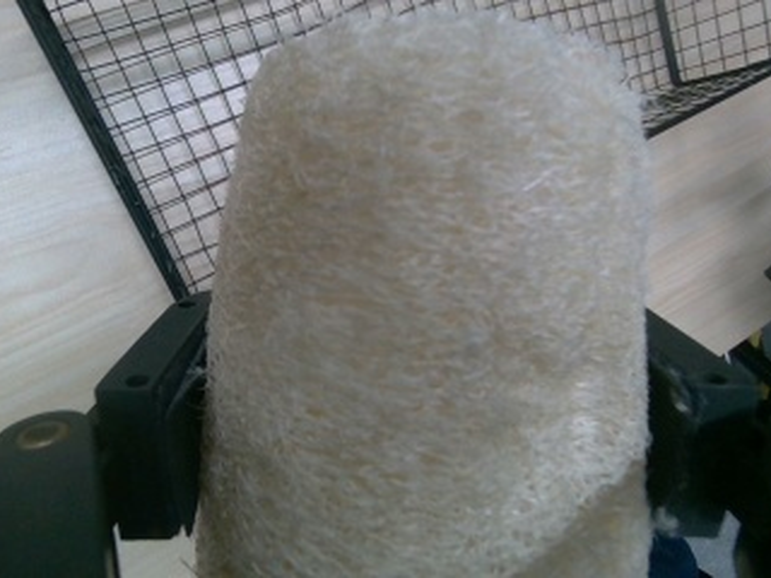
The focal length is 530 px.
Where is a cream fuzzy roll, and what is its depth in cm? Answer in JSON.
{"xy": [425, 441], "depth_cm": 6.1}
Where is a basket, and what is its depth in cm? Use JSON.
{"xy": [155, 59], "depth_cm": 23.8}
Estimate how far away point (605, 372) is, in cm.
6.5
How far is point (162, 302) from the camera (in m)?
0.251
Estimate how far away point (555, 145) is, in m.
0.061
